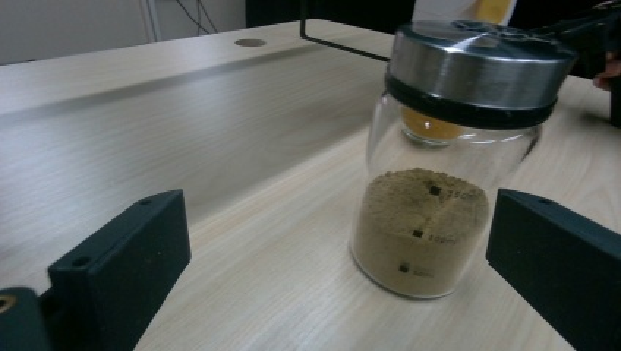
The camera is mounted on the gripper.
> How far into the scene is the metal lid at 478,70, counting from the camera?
109 mm
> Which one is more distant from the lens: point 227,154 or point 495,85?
point 227,154
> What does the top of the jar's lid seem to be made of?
It seems to be made of shiny, silver-coloured metal.
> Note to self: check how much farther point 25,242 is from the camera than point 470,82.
78 mm
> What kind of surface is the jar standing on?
A light wood-grain tabletop
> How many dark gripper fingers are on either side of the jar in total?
Two
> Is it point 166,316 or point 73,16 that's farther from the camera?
point 73,16
